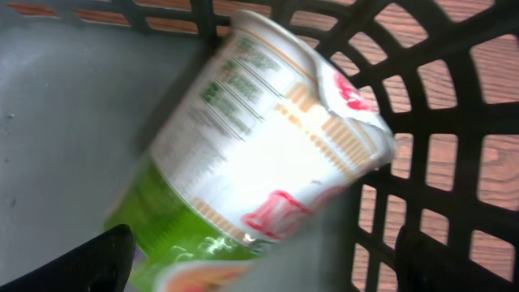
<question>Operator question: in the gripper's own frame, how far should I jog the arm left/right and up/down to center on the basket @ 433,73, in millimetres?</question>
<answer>135 millimetres right, 34 millimetres up</answer>
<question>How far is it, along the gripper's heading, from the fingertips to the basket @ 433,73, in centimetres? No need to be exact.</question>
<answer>14 centimetres</answer>
